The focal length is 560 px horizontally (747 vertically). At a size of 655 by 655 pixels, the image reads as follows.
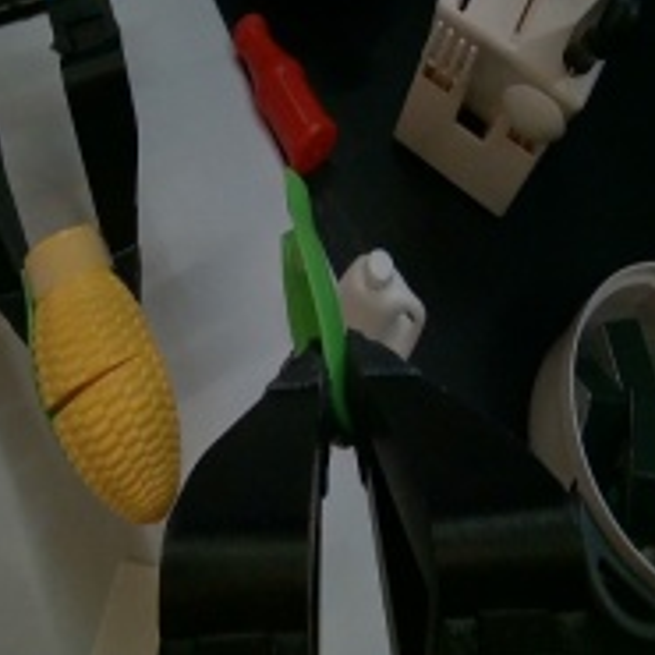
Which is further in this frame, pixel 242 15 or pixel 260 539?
pixel 242 15

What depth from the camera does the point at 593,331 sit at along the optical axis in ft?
0.842

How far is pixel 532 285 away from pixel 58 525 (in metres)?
0.240

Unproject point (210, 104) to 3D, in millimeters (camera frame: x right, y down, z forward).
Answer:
(-62, -89, 290)

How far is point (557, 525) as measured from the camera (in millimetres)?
73

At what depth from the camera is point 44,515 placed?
23.7 cm

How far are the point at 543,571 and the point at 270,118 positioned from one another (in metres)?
0.232

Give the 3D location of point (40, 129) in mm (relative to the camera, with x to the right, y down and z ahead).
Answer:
(-145, -75, 272)

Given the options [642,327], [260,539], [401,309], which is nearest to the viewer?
[260,539]

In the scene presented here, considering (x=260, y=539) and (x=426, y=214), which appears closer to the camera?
(x=260, y=539)

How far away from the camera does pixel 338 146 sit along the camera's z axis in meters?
0.287

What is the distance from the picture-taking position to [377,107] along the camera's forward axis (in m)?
0.297

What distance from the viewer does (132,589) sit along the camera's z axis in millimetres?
235

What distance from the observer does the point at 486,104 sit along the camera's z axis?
0.243 m

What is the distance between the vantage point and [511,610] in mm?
72

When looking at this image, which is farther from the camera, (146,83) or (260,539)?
(146,83)

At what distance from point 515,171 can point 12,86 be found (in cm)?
25.4

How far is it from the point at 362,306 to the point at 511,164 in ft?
0.329

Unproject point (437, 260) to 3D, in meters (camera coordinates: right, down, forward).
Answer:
(0.055, -0.026, 0.281)

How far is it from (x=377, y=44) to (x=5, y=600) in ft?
0.893

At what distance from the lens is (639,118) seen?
1.085 feet

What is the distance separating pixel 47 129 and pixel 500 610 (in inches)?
10.98

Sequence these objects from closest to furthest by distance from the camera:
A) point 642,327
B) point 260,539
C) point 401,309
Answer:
point 260,539 < point 401,309 < point 642,327
